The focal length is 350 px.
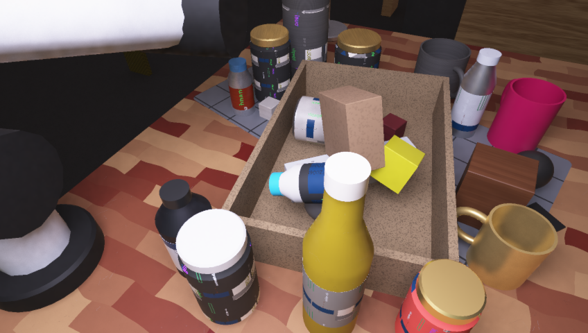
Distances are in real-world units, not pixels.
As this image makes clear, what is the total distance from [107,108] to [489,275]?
2.033 metres

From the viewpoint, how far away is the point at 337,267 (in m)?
0.271

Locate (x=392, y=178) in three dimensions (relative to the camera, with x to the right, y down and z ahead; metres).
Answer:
(0.125, 0.015, 0.444)

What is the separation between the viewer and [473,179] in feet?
1.393

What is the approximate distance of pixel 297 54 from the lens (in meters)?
0.680

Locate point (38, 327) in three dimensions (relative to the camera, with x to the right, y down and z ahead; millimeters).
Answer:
(-282, 178, 389)

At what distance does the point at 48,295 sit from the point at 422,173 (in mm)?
512

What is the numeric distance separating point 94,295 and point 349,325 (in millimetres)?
298

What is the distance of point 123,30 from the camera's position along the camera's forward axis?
12.60 inches

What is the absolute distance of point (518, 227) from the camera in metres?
0.417

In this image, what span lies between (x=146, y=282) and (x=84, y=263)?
0.245 feet

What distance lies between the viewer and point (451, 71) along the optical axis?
63.7 centimetres

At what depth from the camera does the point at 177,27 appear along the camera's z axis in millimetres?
362

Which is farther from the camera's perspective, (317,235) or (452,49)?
(452,49)

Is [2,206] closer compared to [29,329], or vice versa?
[2,206]

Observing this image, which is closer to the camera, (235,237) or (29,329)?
(235,237)

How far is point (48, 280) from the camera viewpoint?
39.1cm

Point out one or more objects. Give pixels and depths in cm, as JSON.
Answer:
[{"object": "cube", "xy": [267, 107], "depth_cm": 62.8}, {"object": "bottle", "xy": [338, 248], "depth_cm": 26.3}, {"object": "mug", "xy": [501, 256], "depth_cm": 37.6}, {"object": "jar", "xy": [442, 300], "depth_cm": 29.2}]
